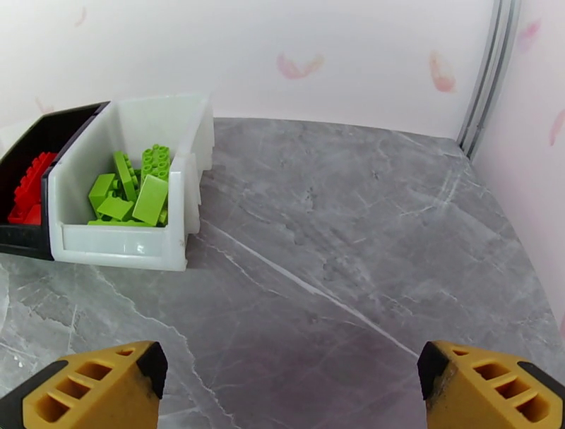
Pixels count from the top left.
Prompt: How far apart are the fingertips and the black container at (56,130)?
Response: It's 14.7 inches.

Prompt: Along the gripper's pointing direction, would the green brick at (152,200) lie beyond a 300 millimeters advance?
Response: No.

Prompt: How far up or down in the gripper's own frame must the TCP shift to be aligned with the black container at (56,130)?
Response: The gripper should go 2.3 inches up.

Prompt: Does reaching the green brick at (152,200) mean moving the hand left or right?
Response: Left for the green brick at (152,200).

